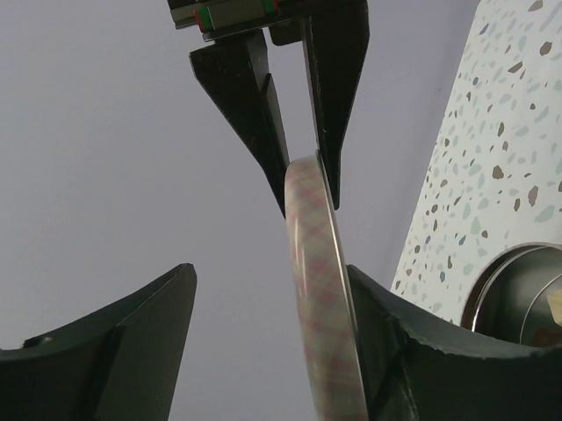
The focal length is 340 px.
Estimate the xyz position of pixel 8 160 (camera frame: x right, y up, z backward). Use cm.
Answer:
(-49.0, 9.2, -59.6)

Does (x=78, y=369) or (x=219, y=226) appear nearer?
(x=78, y=369)

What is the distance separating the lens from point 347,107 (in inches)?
5.30

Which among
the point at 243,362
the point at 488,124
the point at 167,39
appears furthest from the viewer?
the point at 243,362

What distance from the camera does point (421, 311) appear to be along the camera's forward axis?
92mm

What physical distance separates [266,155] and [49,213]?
62.2 centimetres

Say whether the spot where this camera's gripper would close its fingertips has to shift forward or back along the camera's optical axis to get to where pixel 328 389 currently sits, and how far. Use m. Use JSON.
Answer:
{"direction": "back", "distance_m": 0.055}

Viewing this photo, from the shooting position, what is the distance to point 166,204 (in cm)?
61.1

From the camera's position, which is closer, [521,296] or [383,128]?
[521,296]

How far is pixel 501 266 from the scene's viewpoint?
26.7 cm

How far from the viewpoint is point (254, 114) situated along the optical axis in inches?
5.38

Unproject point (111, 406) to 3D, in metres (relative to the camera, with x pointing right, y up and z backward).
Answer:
(-0.038, -0.042, -0.074)

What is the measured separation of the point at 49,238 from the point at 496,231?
701 mm

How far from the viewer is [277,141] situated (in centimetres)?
14.3

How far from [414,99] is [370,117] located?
0.085 meters

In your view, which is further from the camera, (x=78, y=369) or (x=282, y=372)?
(x=282, y=372)

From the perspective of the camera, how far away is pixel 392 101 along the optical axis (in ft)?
1.994

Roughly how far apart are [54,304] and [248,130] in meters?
0.668

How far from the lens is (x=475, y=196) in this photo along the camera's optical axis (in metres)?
0.428

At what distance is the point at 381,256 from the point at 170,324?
56.8 centimetres

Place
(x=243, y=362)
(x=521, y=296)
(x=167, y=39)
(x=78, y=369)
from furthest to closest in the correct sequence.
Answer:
(x=243, y=362)
(x=167, y=39)
(x=521, y=296)
(x=78, y=369)

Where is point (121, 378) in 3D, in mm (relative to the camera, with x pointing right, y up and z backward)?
(-38, -38, -78)

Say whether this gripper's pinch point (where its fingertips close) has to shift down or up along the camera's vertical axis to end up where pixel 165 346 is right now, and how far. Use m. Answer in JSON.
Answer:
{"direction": "down", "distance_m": 0.018}

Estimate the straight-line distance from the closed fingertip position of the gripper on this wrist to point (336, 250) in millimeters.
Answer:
46

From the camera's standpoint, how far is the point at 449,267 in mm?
444

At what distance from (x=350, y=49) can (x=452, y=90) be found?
539 mm

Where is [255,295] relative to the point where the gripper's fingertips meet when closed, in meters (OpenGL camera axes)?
(-0.049, -0.128, -0.488)
